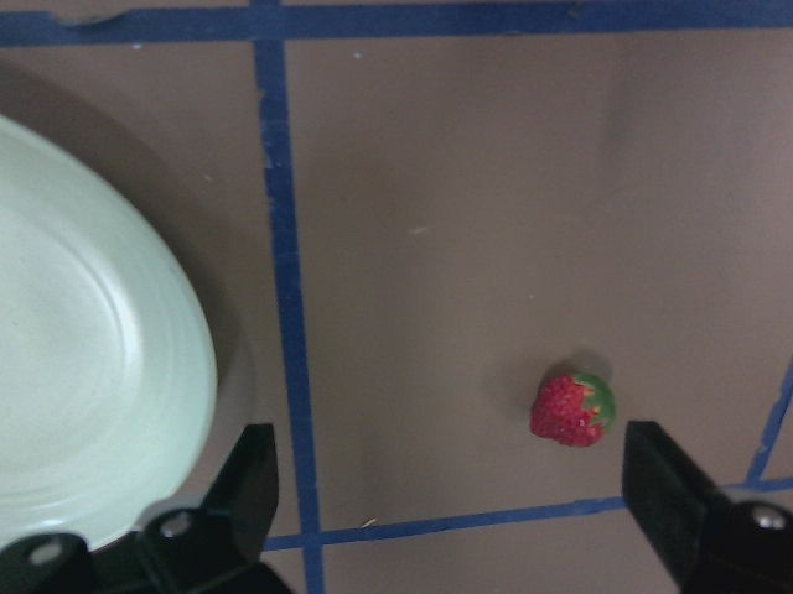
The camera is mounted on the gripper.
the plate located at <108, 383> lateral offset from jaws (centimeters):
left 12.8
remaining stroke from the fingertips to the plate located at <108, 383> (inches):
2.4
